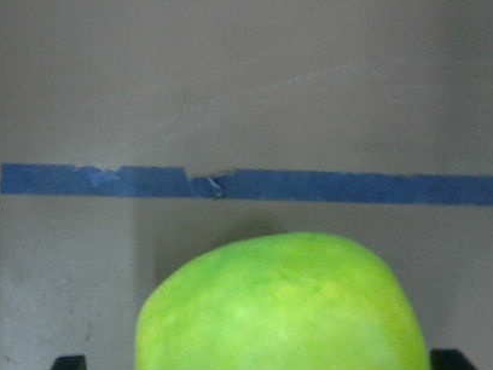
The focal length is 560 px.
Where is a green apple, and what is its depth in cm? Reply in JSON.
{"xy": [290, 350], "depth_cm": 13.7}
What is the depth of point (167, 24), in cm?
18.0
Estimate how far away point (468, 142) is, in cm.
18.4
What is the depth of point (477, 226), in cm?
18.6
